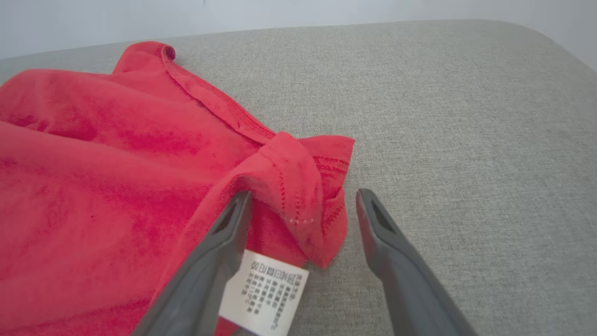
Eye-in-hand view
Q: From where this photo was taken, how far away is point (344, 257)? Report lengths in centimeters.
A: 12.3 centimetres from the camera.
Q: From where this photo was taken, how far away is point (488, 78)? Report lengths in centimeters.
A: 21.4 centimetres from the camera.
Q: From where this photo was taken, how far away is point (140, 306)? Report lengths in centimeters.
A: 11.5 centimetres from the camera.
